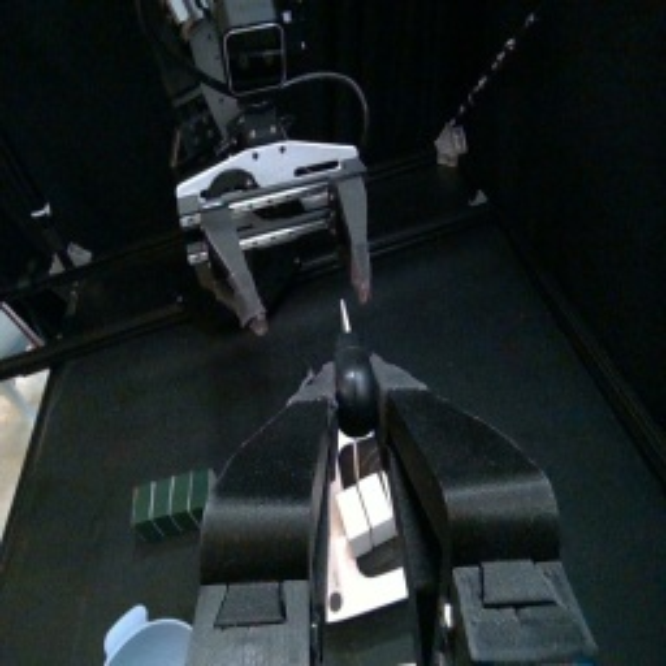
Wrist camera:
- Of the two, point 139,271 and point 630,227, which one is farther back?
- Point 139,271
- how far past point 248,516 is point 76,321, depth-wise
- Roughly 669 millimetres
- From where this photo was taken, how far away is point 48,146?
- Roughly 689 millimetres
